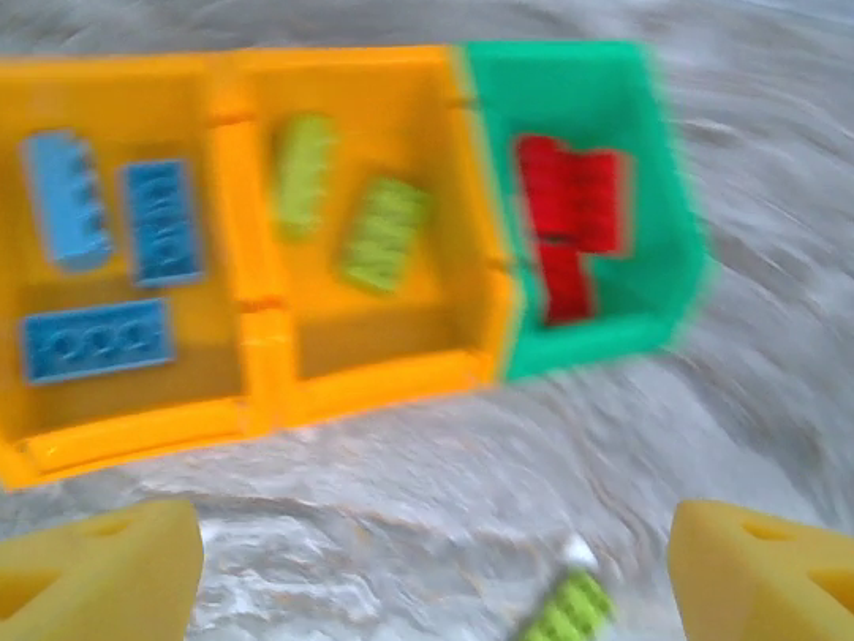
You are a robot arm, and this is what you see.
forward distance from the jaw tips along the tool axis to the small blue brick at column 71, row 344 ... 18.9 centimetres.
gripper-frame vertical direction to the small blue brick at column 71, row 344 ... Down.
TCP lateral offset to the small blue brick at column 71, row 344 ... Left by 17.4 centimetres.
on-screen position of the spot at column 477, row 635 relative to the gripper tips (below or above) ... Below.
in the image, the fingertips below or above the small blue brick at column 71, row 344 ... Below.
